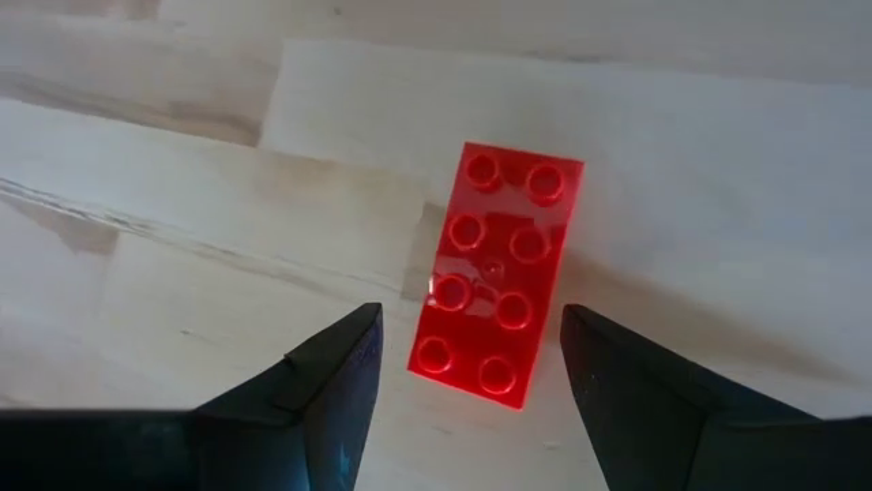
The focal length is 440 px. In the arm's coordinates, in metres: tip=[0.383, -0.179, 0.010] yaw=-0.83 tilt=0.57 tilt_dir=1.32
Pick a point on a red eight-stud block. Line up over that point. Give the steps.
Red eight-stud block: pixel (497, 274)
Going straight down, the gripper lands at: (479, 326)
Error right in the image ≈ 0.005 m
Error up in the image ≈ 0.012 m
Image right, in the arm's axes = (cos(yaw), sin(yaw)) = (cos(-0.83), sin(-0.83)) = (0.675, -0.738)
Image up, in the arm's axes = (-sin(yaw), cos(yaw)) = (0.738, 0.675)
Move = error right × image right + error up × image up = 0.005 × (0.675, -0.738) + 0.012 × (0.738, 0.675) = (0.012, 0.004) m
Target = tip + move = (0.383, -0.179) + (0.012, 0.004) = (0.395, -0.175) m
Distance to move = √(0.012² + 0.004²) = 0.013 m
Lined up before moving (within 0.02 m)? 0.013 < 0.02, so yes
